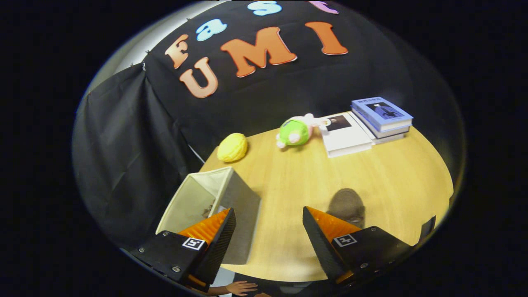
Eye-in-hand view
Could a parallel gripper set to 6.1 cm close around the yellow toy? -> Nope.
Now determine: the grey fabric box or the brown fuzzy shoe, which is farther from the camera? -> The grey fabric box is farther.
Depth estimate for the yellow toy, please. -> The camera is 61.9 cm from the yellow toy.
